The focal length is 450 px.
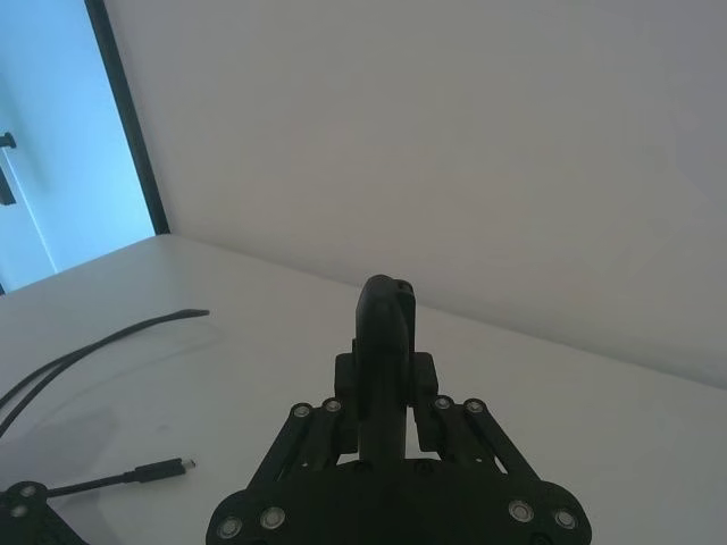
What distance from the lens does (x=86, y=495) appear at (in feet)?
0.906

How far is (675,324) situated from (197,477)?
36.6 cm

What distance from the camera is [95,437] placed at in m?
0.319

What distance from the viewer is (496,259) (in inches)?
16.14

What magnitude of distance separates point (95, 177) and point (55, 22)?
0.970ft

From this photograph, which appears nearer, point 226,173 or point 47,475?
point 47,475

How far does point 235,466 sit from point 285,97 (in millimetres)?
359

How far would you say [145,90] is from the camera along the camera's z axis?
1.965 feet

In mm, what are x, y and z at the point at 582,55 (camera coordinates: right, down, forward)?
(150, -151, 306)

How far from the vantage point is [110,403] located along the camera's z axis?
349 mm

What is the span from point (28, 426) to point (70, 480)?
0.078 metres

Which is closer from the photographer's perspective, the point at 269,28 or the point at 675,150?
the point at 675,150

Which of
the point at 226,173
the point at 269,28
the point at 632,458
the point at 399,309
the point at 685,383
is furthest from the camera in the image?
the point at 226,173

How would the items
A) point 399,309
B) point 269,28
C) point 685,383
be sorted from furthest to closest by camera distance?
point 269,28 → point 685,383 → point 399,309

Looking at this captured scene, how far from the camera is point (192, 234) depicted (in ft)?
2.227

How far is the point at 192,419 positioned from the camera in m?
0.328

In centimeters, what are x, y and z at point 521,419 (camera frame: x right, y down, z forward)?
(10.4, 9.8, 29.5)

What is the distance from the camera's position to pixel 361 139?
43.7cm

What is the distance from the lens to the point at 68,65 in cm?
85.1

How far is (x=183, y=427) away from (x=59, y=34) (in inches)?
34.35

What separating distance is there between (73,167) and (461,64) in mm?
989

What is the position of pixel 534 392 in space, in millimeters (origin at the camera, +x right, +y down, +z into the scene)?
(121, 86, 318)
